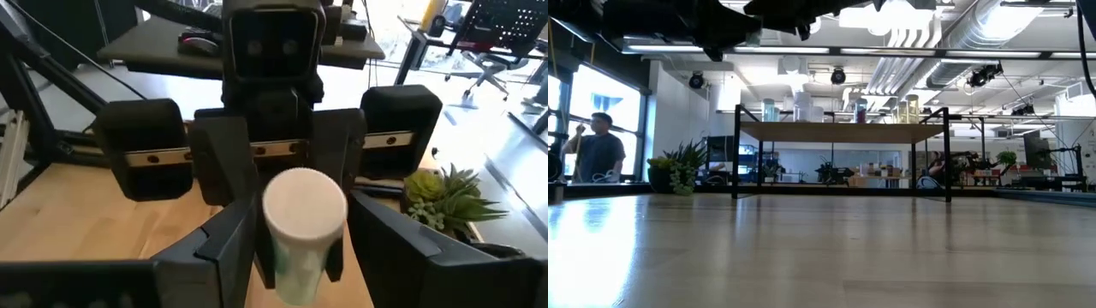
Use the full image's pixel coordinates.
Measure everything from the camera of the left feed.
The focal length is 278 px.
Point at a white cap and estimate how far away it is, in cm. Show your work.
Position in the image: (305, 204)
Endpoints: (263, 202), (346, 212)
Span in pixels = sqrt((346 - 263)**2 + (212 - 202)**2) = 84 px
True span ~ 2.6 cm
Depth = focal length * true span / span in pixels = 278 * 2.6 / 84 = 8.6 cm
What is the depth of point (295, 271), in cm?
9.7
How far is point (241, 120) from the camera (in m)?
0.14
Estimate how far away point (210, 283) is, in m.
0.05
